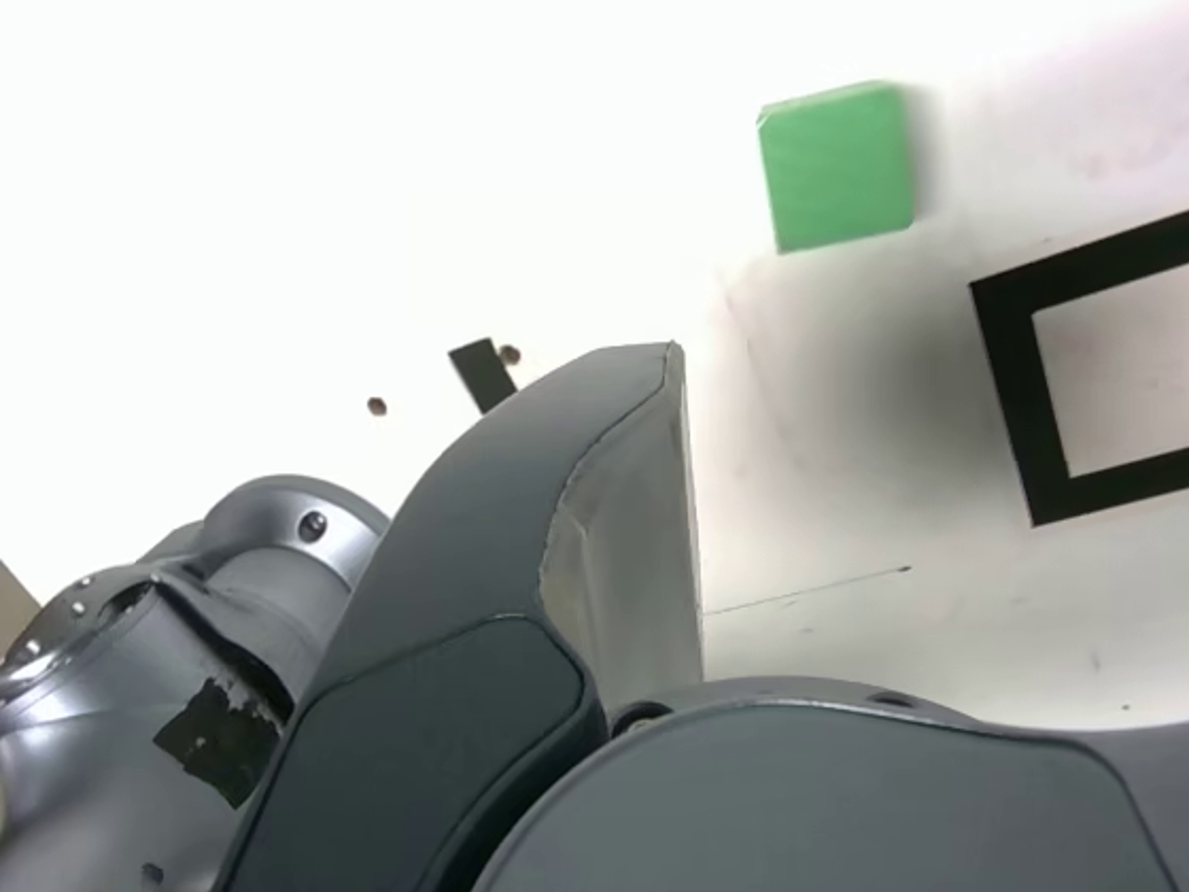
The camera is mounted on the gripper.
Q: Facing the same way as the lens, would the green cube at (x=837, y=156) be off to your left or right?
A: right
Q: Would the NumPy slice img[:, img.shape[1] // 2:] include the green cube at (x=837, y=156)?
A: yes
Q: Which of the green cube at (x=837, y=156) or the narrow black strip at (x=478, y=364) survives longer if the picture is cropped upward from its bottom?
A: the green cube
